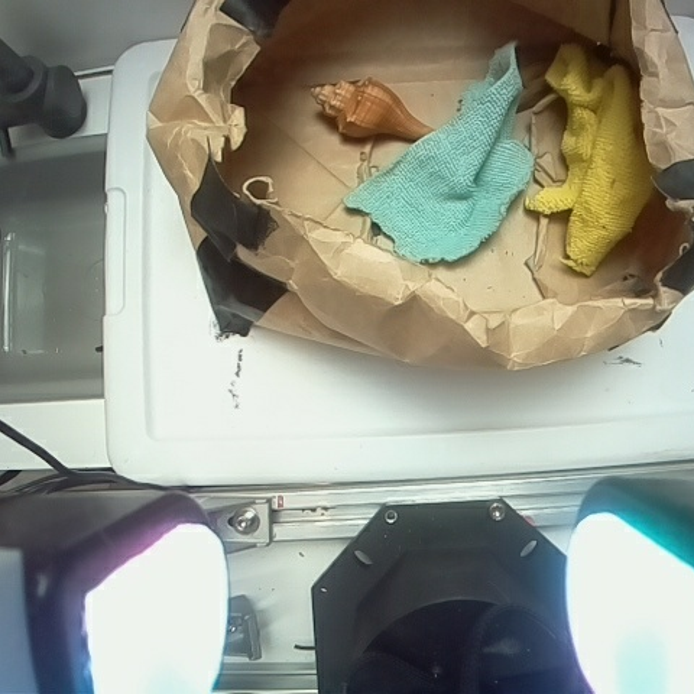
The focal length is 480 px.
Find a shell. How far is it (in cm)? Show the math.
Position in the image: (367, 112)
Opposite edges: (370, 137), (373, 80)
Apparent size = sqrt((373 - 370)**2 + (137 - 80)**2) = 57 px
True size ~ 3.3 cm
Depth = focal length * true size / apparent size = 480 * 3.3 / 57 = 27.8 cm
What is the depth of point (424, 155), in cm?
27.9
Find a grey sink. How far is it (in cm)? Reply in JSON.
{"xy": [23, 275], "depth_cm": 33.3}
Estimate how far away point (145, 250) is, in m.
0.304
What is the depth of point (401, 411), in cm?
29.1
